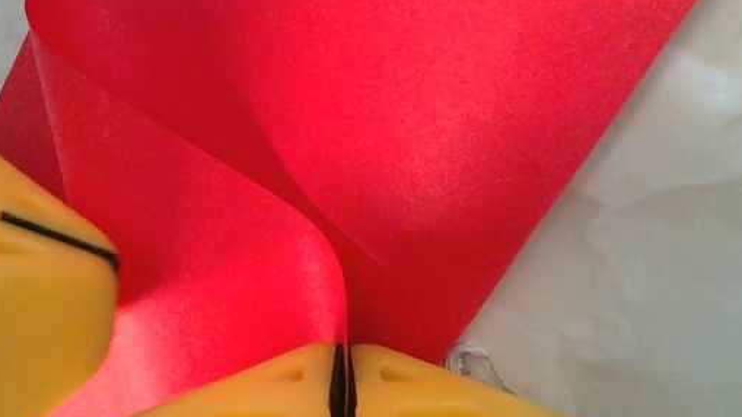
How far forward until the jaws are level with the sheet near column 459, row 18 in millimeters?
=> 11 mm.
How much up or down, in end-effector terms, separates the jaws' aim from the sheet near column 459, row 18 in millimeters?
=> Up by 55 mm.
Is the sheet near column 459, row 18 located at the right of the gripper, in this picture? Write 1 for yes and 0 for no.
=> 1
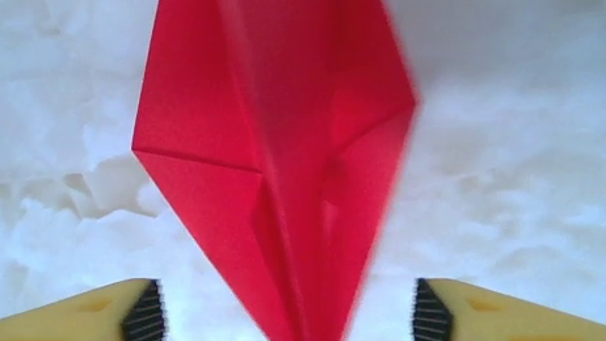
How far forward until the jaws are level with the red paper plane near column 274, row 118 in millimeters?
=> 95 mm.
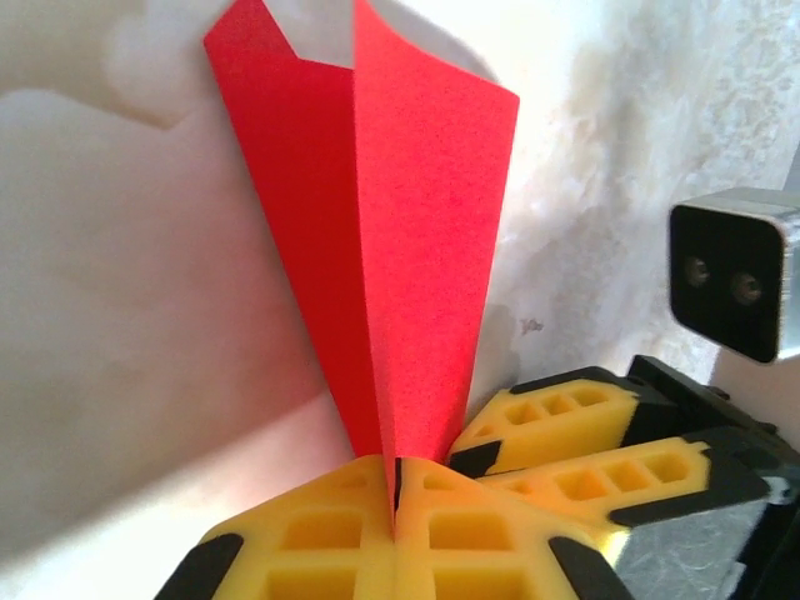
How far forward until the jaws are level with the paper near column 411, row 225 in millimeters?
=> 29 mm.
